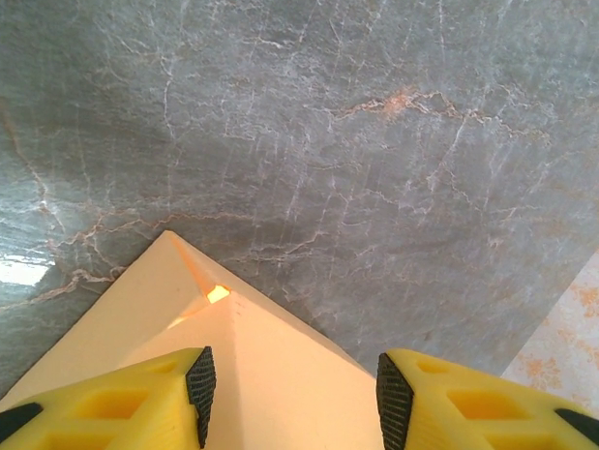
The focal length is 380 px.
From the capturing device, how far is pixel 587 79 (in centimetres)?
28.3

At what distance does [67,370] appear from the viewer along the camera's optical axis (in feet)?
0.405

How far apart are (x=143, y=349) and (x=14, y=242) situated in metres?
0.052

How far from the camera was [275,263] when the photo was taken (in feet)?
0.604

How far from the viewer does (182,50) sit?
115mm

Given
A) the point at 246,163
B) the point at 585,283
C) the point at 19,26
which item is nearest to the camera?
the point at 19,26

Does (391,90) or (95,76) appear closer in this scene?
(95,76)

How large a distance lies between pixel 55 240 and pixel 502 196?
29.4 centimetres

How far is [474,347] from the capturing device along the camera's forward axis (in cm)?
44.7

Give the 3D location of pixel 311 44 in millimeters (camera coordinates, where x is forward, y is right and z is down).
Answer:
(139, 4, -66)

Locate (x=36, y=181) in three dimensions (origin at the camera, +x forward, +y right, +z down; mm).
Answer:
(109, -77, -13)

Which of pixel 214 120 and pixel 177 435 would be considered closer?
pixel 177 435

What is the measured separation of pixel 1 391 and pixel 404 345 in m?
0.278

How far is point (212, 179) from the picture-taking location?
0.468ft

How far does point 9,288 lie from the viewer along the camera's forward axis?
0.119m

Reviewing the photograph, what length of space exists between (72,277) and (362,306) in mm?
175

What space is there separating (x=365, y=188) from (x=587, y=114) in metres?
0.244

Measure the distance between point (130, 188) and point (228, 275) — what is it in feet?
0.175

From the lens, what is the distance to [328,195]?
18.3 centimetres

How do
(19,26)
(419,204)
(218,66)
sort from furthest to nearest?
(419,204) > (218,66) > (19,26)

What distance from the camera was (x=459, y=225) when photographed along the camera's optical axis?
0.904 feet

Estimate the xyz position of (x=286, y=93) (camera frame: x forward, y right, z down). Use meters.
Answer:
(0.143, -0.005, -0.050)

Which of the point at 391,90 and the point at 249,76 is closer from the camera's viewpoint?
the point at 249,76
